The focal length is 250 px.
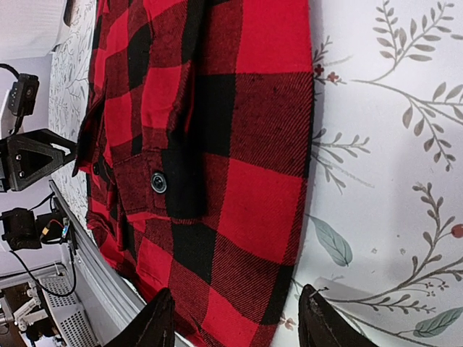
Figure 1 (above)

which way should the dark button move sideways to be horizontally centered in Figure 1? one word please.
Right.

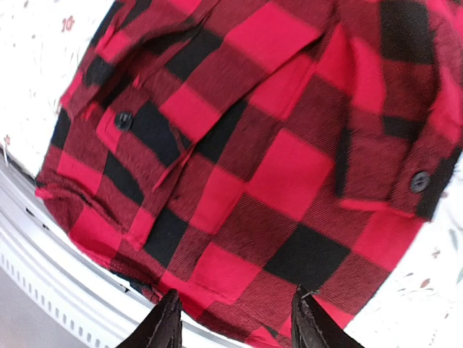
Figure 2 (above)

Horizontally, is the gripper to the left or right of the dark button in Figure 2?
Left.

